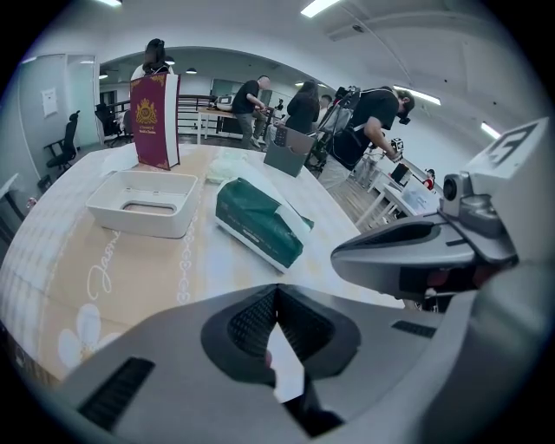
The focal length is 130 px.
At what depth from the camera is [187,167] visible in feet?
1.157

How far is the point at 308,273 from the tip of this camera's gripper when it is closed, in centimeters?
14.4

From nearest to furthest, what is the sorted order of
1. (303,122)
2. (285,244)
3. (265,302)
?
(265,302), (285,244), (303,122)

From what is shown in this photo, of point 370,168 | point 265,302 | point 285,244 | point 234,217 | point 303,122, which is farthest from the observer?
point 370,168

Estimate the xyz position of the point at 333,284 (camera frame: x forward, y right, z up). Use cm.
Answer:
(23.6, 11.1, -12.4)

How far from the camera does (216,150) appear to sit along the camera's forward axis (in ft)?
1.636

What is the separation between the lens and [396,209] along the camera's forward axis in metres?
3.065

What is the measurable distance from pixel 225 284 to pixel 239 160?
1.025 ft

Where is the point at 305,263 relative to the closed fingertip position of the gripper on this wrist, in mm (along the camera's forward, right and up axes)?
(142, 48, -29)

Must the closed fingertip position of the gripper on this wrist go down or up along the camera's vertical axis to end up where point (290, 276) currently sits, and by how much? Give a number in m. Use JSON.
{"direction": "down", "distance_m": 0.043}

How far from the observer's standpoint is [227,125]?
8.692ft

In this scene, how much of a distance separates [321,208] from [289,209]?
28.0 centimetres

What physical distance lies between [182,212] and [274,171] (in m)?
0.396

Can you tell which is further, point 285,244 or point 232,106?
point 232,106

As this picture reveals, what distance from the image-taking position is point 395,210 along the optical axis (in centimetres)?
309.4

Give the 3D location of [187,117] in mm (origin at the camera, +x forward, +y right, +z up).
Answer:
(2333, -2217, 2583)

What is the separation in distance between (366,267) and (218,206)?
0.705 feet

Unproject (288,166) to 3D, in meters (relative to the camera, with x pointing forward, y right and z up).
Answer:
(0.510, 0.043, 0.226)

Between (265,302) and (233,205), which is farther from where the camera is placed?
(233,205)

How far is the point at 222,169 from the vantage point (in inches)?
12.24

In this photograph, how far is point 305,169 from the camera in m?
0.637

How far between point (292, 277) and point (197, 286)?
0.513 feet

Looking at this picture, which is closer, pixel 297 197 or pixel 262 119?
pixel 297 197

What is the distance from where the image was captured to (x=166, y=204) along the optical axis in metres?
0.230

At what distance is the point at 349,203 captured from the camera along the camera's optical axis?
2.456 metres

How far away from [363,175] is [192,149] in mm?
4533

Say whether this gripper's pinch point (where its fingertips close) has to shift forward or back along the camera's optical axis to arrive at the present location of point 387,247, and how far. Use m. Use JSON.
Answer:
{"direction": "back", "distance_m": 0.035}
